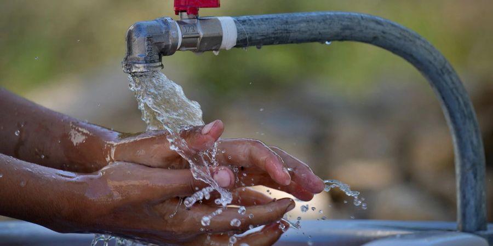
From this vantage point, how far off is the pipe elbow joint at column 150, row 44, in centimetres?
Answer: 84.2 cm
